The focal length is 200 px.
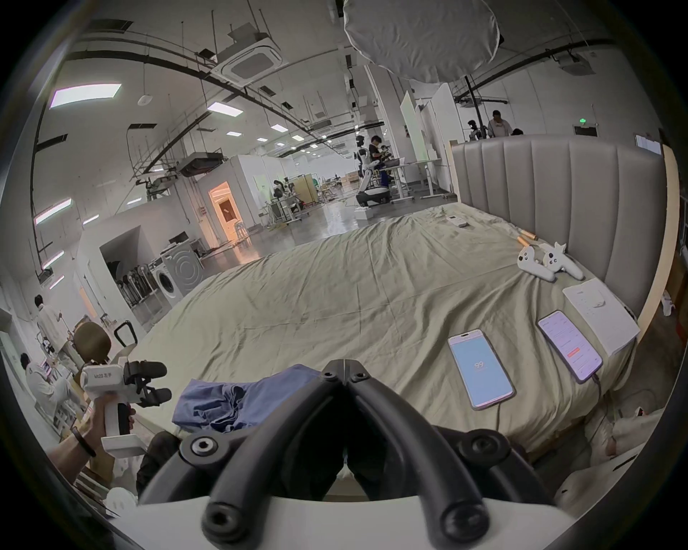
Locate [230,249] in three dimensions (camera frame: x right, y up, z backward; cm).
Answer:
(-352.2, 79.7, -564.4)

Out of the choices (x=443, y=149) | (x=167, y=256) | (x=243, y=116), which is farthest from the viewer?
(x=243, y=116)

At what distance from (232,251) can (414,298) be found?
570.5 centimetres

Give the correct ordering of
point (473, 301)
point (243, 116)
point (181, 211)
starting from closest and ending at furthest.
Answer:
1. point (473, 301)
2. point (243, 116)
3. point (181, 211)

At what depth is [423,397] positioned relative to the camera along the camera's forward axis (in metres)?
0.267

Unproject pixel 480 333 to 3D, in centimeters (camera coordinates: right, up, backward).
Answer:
(25.7, -11.1, -31.8)

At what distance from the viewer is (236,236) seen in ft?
22.363

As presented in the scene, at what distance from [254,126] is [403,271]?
8524mm

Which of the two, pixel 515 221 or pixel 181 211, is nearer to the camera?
pixel 515 221

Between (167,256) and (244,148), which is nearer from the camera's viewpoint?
(167,256)

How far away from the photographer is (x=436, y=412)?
0.237 m

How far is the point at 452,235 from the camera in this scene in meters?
0.713

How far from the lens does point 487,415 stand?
7.72 inches

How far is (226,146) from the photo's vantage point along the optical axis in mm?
5912

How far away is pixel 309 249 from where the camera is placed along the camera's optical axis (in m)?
1.105

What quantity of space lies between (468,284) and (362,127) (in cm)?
781.4

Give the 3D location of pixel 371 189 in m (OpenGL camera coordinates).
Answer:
(0.578, 1.809, -4.016)

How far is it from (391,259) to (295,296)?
354 mm

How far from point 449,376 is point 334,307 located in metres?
0.350

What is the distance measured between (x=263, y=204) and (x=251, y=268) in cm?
669.3

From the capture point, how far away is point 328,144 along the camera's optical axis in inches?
256.31

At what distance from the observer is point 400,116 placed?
448.4 cm

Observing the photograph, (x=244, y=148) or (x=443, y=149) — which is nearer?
(x=443, y=149)
